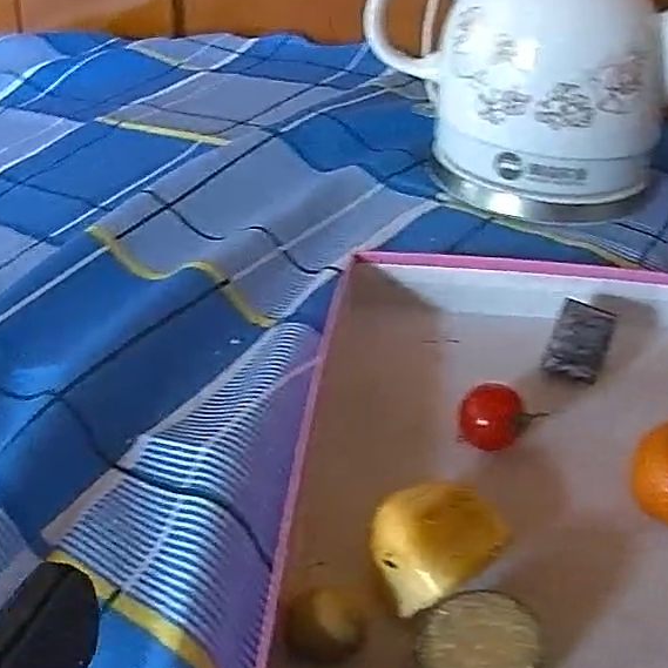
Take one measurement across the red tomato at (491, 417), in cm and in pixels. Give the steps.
Real span ≈ 2.7 cm
Edge pixels: (457, 406), (524, 428)
Apparent span = √((524 − 457)² + (428 − 406)²) = 71 px
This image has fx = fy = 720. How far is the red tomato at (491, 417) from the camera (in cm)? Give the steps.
Depth = focal length × real span ÷ apparent span = 720 × 2.7 ÷ 71 = 27.4 cm
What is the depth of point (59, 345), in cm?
31.9
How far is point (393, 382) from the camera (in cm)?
31.1
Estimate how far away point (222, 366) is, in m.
0.32
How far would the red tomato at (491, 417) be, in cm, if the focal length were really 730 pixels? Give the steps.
Depth = focal length × real span ÷ apparent span = 730 × 2.7 ÷ 71 = 27.8 cm
